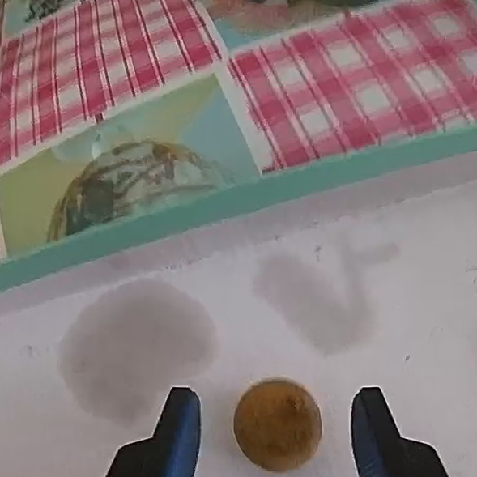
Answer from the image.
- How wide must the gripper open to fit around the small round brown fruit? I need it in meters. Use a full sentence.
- The small round brown fruit has a width of 0.026 m.
